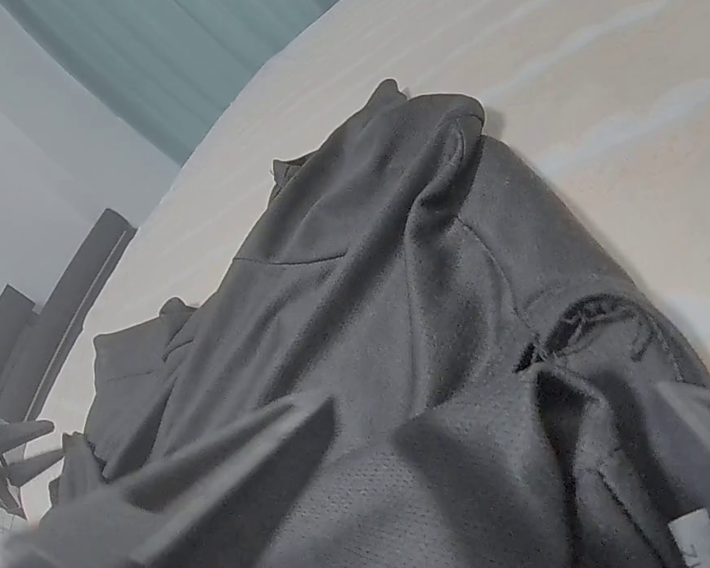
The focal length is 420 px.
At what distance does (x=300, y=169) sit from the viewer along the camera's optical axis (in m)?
0.28

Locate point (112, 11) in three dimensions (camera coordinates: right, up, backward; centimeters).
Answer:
(-125.6, 118.5, -173.2)

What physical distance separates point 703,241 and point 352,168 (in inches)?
7.84

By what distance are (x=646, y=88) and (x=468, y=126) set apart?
0.261 feet

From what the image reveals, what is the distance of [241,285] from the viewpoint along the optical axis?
0.27m

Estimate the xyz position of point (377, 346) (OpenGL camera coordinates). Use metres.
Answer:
(0.008, -0.024, -0.167)

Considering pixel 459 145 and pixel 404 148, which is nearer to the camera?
pixel 459 145

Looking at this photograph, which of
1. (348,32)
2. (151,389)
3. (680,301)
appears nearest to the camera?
(680,301)

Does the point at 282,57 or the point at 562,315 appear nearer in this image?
the point at 562,315

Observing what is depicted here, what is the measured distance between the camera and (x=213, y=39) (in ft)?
5.75

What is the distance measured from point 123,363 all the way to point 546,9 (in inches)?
19.87

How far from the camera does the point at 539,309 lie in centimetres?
11.0

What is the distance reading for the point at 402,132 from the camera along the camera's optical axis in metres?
0.22

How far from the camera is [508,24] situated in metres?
0.24

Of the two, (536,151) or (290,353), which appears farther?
(290,353)

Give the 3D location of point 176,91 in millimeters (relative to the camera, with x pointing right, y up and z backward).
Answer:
(-986, 940, -2094)

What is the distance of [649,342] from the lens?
8.2cm

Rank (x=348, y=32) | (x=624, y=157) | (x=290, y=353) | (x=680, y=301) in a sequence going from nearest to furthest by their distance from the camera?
(x=680, y=301), (x=624, y=157), (x=290, y=353), (x=348, y=32)

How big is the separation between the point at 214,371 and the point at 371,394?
136 millimetres

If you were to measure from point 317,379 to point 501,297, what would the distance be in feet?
0.30

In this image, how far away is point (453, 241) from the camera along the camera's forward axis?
157mm

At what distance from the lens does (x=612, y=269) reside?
10.1 cm

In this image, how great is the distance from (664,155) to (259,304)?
217mm
